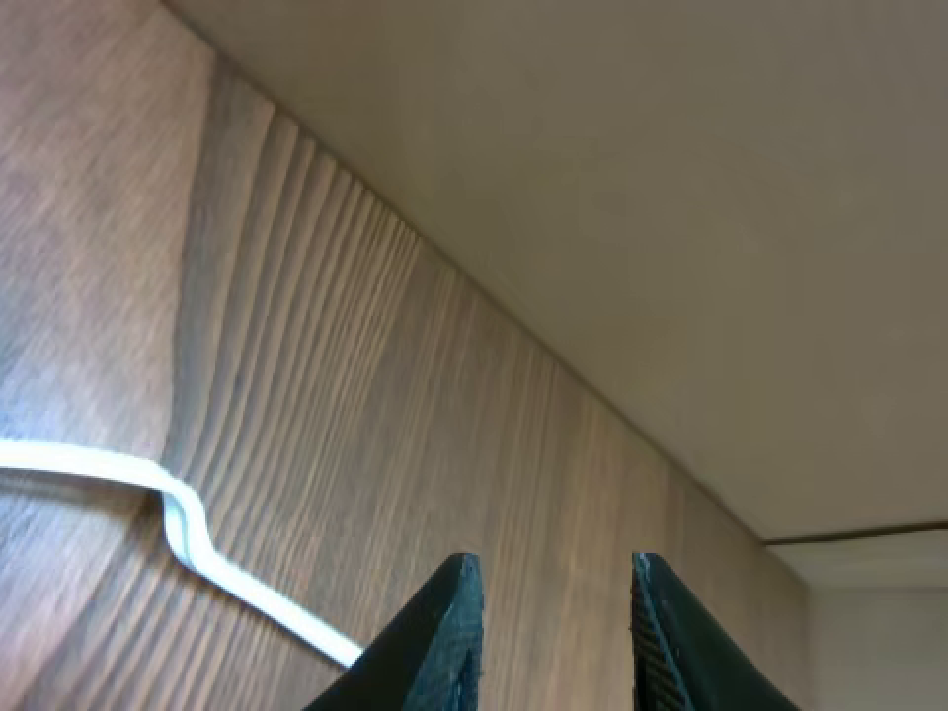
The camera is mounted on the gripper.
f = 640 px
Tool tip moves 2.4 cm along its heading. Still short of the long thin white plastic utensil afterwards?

Yep.

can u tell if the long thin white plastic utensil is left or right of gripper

left

